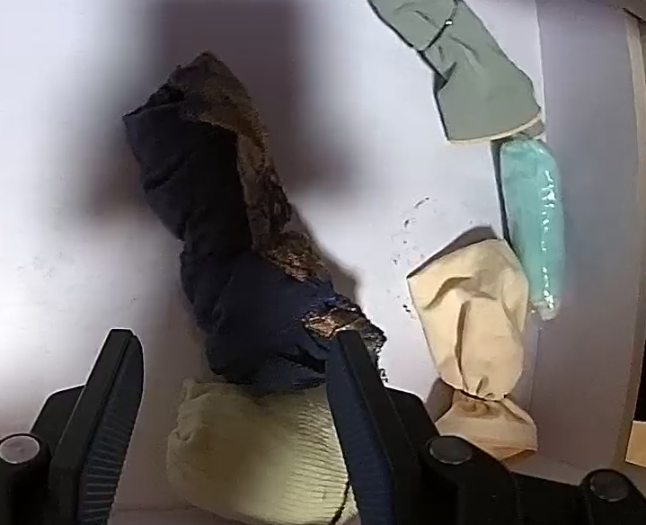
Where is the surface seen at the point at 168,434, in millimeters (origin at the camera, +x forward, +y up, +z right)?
(214, -72, -61)

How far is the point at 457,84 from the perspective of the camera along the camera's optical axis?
0.25 meters

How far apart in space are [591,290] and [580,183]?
61 millimetres

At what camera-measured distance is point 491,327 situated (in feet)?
0.82

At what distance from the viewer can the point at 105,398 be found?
89 mm

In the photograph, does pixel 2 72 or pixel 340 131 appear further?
pixel 340 131

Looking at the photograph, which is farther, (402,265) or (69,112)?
(402,265)

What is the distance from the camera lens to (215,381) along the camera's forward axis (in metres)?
0.22

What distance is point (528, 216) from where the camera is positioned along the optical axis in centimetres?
27.3

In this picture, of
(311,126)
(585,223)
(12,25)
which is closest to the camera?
(12,25)

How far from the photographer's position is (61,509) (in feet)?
0.22

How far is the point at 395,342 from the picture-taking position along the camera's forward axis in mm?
262

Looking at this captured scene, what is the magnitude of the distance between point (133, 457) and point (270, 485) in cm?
6.2

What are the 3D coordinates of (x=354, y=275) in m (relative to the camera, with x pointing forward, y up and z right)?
(0.249, -0.006, 0.014)

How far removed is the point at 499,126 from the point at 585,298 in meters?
0.12

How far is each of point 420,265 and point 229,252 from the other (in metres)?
0.11

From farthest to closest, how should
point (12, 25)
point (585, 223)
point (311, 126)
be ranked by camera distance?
point (585, 223)
point (311, 126)
point (12, 25)

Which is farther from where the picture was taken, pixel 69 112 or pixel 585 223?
pixel 585 223

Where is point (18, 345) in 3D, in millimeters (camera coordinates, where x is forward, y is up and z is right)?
(185, -34, -113)

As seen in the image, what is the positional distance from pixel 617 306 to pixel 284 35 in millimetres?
226

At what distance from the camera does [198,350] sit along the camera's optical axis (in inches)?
8.54

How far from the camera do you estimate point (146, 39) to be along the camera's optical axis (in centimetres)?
20.0
